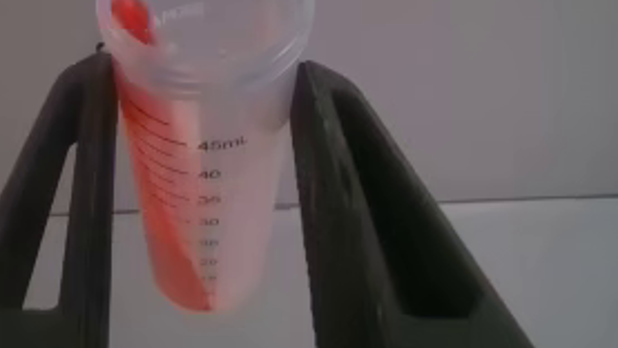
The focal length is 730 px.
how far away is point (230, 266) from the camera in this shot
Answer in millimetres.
164
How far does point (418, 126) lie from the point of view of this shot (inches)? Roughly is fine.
49
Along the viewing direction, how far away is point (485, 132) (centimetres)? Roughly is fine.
126
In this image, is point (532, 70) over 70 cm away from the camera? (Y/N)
Y
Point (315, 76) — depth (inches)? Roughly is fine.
5
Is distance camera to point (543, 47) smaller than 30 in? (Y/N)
N
